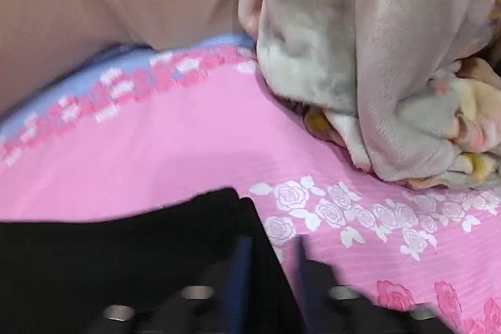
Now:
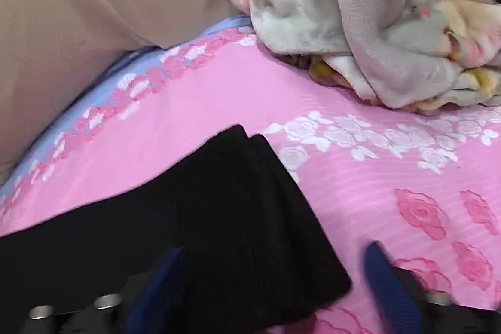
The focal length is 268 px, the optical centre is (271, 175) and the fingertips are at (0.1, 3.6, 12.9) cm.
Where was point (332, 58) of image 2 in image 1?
[334, 114]
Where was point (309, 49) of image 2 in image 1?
[312, 99]
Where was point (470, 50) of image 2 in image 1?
[475, 136]
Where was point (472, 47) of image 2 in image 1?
[478, 134]
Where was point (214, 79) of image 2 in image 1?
[204, 103]
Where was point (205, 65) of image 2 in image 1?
[196, 84]
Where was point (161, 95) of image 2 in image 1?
[144, 105]
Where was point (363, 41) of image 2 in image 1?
[377, 115]
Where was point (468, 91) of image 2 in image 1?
[461, 174]
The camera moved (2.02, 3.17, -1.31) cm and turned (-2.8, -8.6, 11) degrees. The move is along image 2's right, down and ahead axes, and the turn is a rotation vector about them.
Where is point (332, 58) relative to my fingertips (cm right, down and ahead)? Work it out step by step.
In image 1: (334, 114)
Lens distortion: too large to triangulate
Estimated depth ≈ 22.7 cm
Right of the camera ≈ 5.6 cm
Down from the camera ≈ -10.8 cm
From the fingertips = (right, down, depth) - fingertips = (5.6, -10.8, 22.7) - (0.1, 3.6, 12.9) = (5.5, -14.4, 9.8) cm
Between the fingers? no
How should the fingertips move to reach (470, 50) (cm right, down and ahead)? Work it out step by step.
In image 1: (475, 136)
Lens distortion: too large to triangulate
Estimated depth ≈ 15.9 cm
Right of the camera ≈ 16.6 cm
Down from the camera ≈ -10.5 cm
From the fingertips = (right, down, depth) - fingertips = (16.6, -10.5, 15.9) - (0.1, 3.6, 12.9) = (16.5, -14.1, 3.0) cm
Between the fingers? no
